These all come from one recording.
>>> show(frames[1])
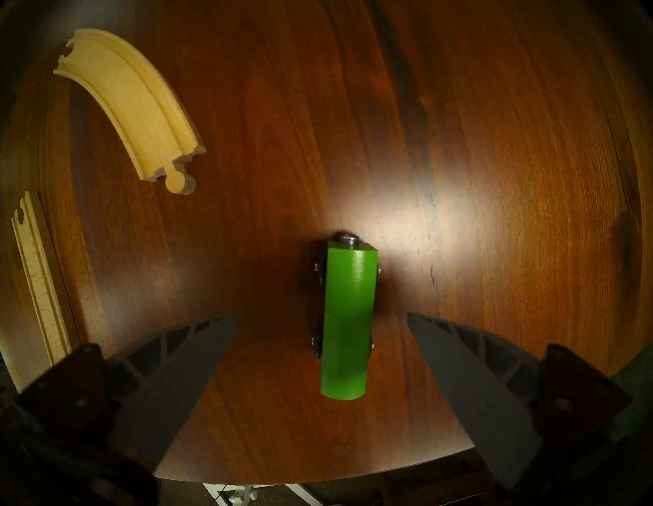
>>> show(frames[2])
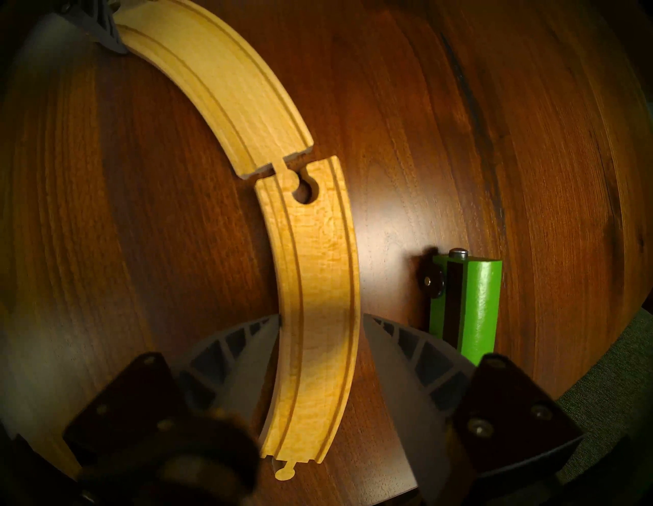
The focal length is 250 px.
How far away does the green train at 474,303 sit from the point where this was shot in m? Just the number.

0.111

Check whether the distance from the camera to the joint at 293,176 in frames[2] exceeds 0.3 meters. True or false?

false

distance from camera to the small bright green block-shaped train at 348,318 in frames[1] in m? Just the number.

0.105

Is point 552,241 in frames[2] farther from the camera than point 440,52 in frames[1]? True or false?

true

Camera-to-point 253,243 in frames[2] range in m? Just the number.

0.128

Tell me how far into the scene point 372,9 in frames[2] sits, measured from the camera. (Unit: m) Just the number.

0.129

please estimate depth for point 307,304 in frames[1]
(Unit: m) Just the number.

0.144

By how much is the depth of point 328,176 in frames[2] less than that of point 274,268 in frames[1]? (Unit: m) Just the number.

0.029

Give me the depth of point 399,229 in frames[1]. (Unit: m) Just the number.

0.136

